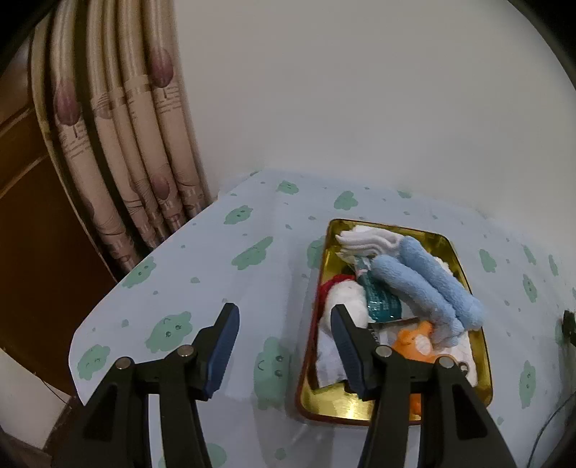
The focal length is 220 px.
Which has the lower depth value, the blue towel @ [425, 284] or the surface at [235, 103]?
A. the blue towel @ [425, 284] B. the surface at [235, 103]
A
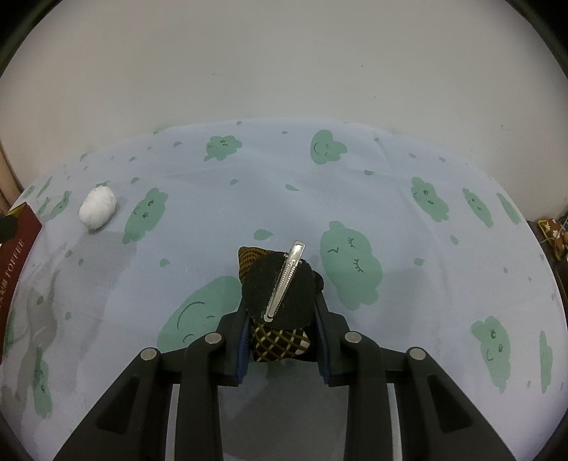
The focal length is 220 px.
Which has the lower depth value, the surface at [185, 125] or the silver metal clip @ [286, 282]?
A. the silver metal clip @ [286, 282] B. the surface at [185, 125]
A
